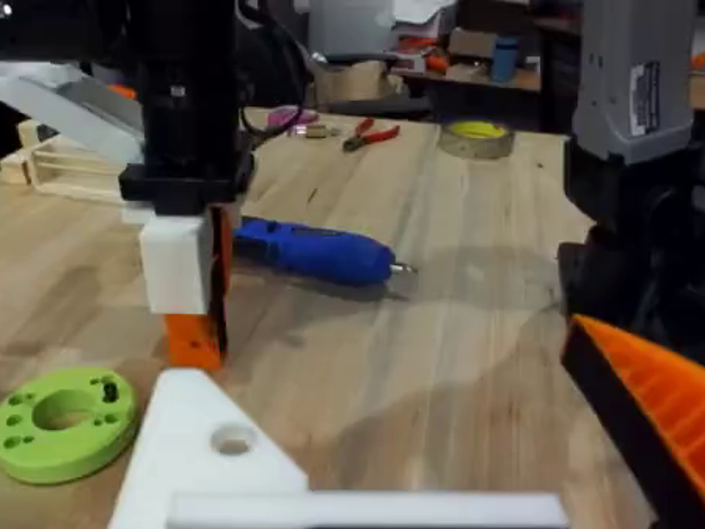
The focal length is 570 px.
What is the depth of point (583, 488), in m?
0.338
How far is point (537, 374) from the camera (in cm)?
42.2
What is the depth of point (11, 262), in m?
0.558
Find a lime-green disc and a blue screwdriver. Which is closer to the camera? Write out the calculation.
Lime-green disc: at (62, 430), depth ~ 37.2 cm
Blue screwdriver: at (341, 258), depth ~ 49.9 cm
Comparison: 37.2 < 49.9
Closer: lime-green disc
